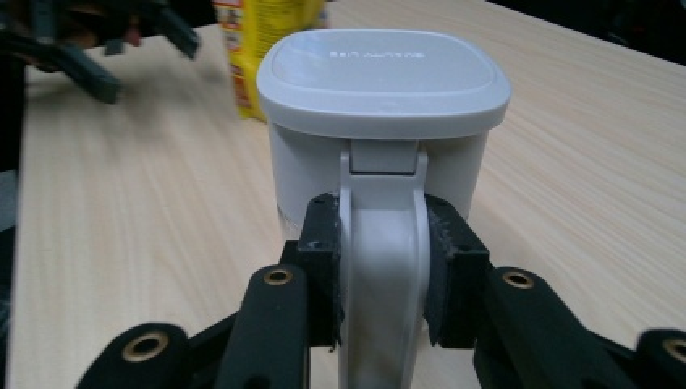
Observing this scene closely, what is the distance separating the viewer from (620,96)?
0.330 m

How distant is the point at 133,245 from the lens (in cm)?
20.7

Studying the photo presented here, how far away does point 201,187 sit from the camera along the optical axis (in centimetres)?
24.3

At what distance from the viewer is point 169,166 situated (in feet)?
0.851

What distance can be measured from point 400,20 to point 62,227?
44.6 centimetres

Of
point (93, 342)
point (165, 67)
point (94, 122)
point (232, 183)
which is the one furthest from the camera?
point (165, 67)

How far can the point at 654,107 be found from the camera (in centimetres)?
31.4

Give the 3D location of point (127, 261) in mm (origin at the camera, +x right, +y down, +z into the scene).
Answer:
(-123, 38, 199)

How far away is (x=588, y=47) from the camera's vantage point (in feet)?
1.343

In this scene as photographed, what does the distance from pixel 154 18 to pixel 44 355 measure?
269 millimetres

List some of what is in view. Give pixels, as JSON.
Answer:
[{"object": "grey lid", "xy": [382, 76]}]

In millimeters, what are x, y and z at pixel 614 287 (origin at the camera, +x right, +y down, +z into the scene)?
(144, 49, 185)

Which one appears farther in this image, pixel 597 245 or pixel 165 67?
pixel 165 67

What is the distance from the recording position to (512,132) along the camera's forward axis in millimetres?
288

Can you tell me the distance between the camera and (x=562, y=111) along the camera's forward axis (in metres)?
0.312

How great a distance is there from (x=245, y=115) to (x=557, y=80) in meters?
0.309

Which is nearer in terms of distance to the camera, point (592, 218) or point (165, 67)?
point (592, 218)

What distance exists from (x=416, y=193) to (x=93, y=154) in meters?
0.284
